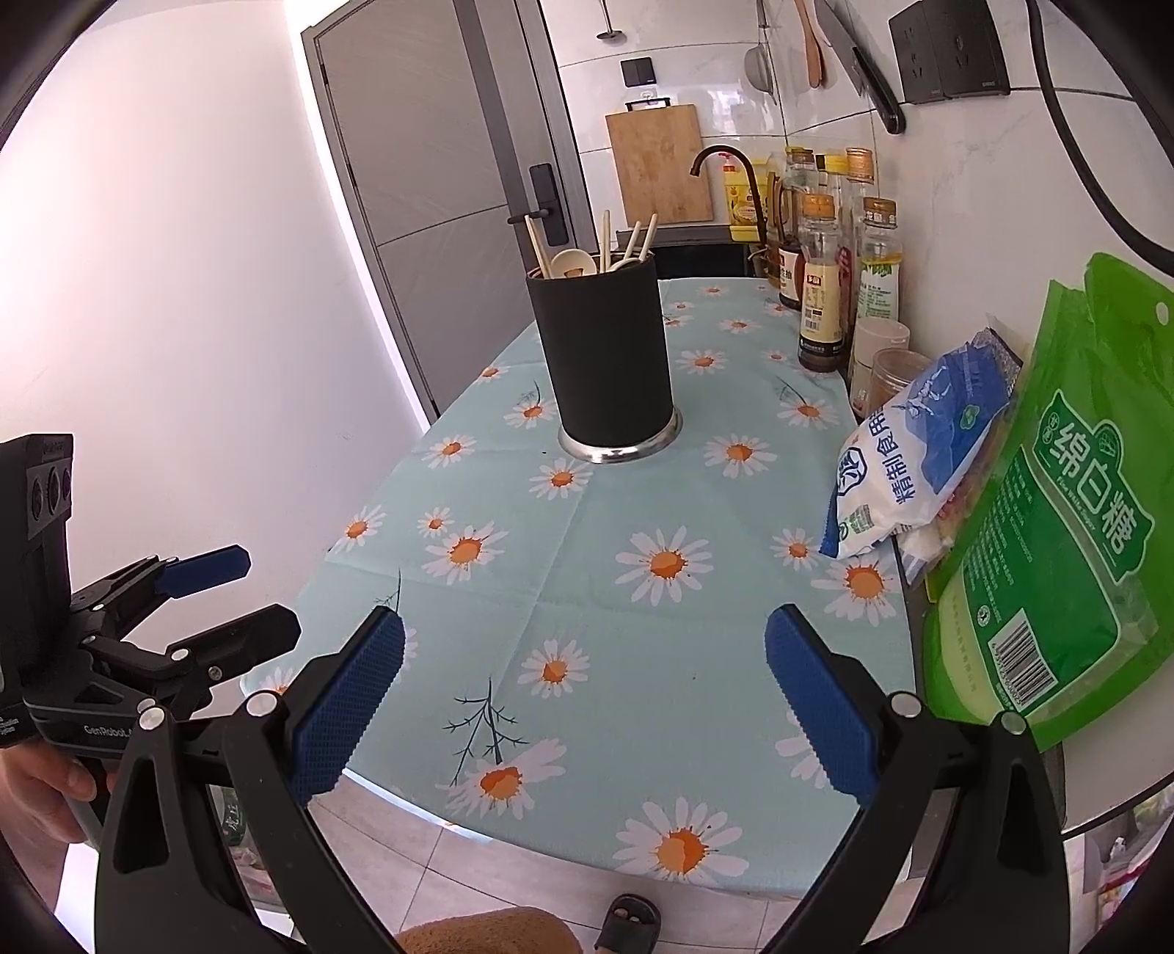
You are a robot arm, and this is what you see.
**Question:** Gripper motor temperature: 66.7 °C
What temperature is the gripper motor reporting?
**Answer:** The gripper motor is reporting 66.7 °C.

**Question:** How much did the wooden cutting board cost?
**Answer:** I can't tell what the cutting board cost from a photo.

**Question:** Width of the black cylindrical utensil holder near (610, 353) please.
**Answer:** The black cylindrical utensil holder near (610, 353): about 0.100 metres.

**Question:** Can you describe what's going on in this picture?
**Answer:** Two black grippers with blue pads are held near a cloth-covered kitchen counter or table, with a black utensil holder on it and bottles and food bags along the right side.

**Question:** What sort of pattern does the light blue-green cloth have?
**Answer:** It is printed with white daisies that have orange centres, along with a few dark sprigs.

